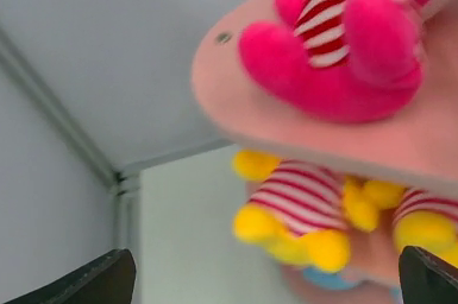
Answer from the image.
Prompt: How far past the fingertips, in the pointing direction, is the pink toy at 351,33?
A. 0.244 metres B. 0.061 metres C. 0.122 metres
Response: C

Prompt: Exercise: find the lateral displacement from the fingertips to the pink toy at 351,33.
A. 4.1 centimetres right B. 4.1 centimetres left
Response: A

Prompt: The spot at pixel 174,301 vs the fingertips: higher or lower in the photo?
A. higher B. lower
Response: B

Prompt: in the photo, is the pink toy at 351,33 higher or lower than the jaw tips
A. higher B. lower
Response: A

